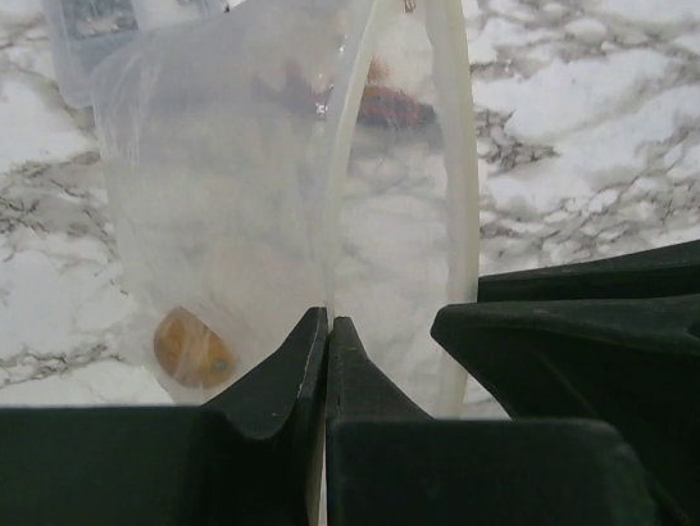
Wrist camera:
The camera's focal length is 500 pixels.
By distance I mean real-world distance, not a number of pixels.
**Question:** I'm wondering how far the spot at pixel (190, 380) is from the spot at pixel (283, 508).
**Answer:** 0.313 m

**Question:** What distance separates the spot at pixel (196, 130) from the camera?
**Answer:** 0.330 m

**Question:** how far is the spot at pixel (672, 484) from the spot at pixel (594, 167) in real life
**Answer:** 0.398 m

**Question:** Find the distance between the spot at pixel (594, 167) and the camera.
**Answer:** 0.450 m

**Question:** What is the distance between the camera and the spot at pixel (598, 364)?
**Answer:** 0.111 m

